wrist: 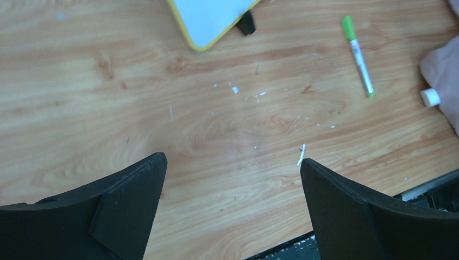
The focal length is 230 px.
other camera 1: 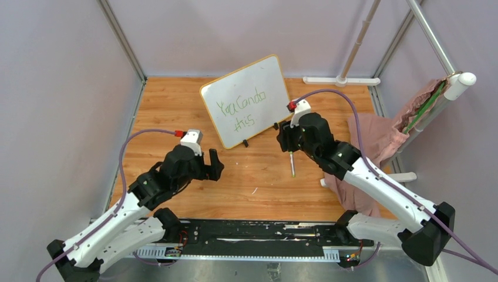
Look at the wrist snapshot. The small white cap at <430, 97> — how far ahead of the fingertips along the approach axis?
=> 22.2cm.
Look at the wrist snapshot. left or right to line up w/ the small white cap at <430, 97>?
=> Right.
